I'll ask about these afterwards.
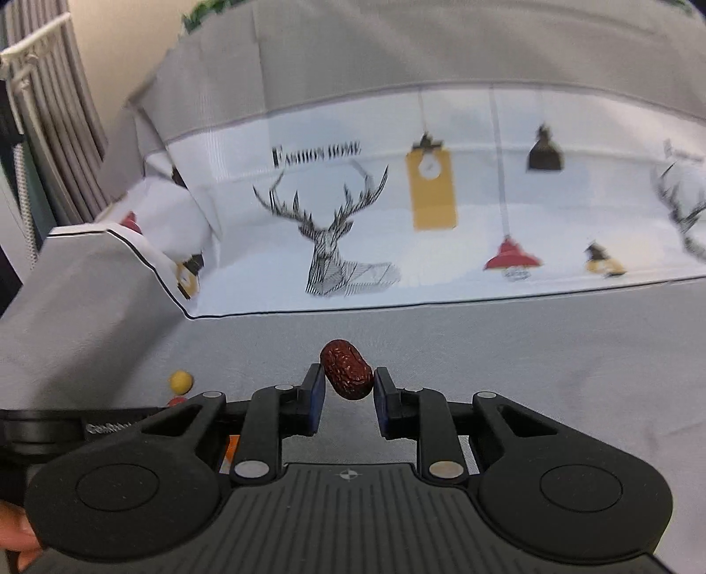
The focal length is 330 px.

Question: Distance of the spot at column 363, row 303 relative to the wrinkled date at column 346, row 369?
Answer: 254 mm.

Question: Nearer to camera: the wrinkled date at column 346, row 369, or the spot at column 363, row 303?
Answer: The wrinkled date at column 346, row 369.

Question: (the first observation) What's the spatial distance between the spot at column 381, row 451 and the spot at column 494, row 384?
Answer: 119 mm.

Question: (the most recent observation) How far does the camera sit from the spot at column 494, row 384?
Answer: 275 mm.

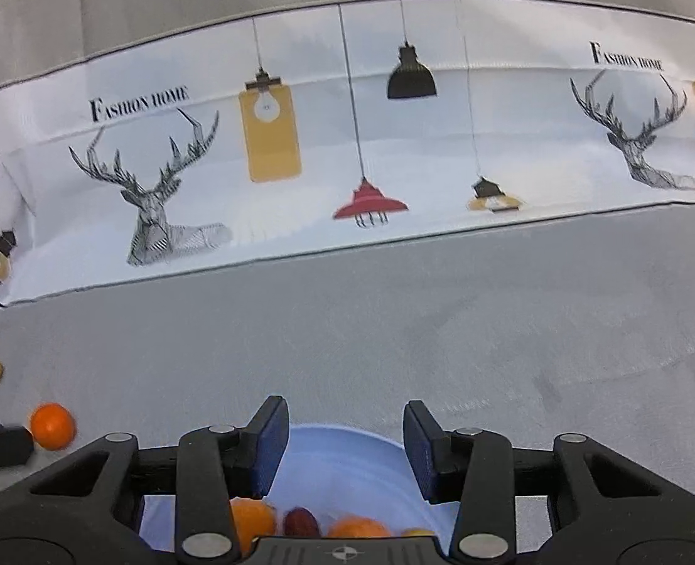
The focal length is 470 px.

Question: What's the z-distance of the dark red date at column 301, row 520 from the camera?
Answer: 234 mm.

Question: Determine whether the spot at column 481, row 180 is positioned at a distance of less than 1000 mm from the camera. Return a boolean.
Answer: True

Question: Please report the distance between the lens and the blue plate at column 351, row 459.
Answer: 267 mm.

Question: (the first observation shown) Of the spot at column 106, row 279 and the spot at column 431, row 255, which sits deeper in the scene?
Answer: The spot at column 431, row 255.

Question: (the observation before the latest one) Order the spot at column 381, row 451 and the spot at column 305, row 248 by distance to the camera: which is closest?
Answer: The spot at column 381, row 451.

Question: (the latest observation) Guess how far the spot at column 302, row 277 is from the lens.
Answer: 430 mm.

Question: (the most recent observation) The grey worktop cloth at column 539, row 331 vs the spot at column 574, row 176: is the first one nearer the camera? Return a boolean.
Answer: True

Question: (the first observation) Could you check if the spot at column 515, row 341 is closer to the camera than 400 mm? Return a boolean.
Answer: True

